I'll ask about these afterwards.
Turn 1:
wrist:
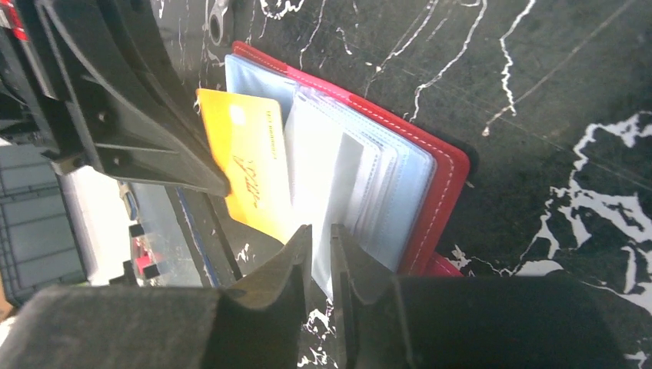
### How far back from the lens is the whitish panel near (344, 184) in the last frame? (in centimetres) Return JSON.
{"answer_cm": 13.8}

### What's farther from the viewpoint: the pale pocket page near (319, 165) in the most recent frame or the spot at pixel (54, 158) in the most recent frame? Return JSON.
{"answer": "spot at pixel (54, 158) in the most recent frame"}

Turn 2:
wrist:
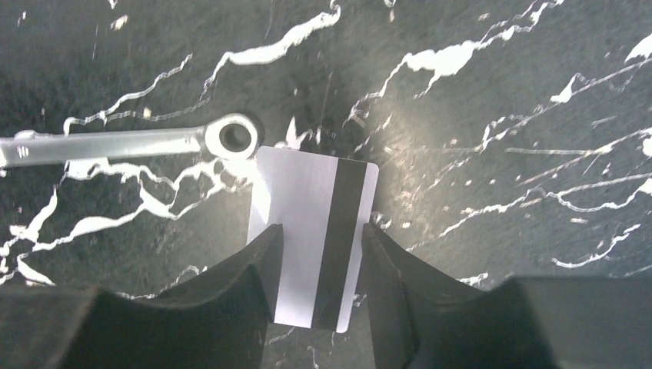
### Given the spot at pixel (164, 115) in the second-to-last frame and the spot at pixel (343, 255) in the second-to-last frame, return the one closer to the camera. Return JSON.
{"answer": "spot at pixel (343, 255) in the second-to-last frame"}

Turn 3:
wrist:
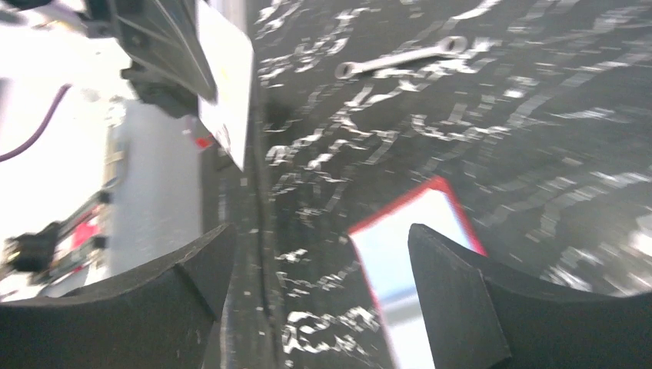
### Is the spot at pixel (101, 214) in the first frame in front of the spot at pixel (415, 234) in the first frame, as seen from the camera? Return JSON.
{"answer": false}

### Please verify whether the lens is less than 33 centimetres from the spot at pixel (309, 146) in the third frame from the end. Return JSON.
{"answer": true}

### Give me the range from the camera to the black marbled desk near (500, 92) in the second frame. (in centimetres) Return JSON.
{"answer_cm": 13.8}

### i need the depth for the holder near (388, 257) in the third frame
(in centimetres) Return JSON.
{"answer_cm": 29.1}

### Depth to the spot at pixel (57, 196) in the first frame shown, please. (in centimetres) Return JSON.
{"answer_cm": 205.0}

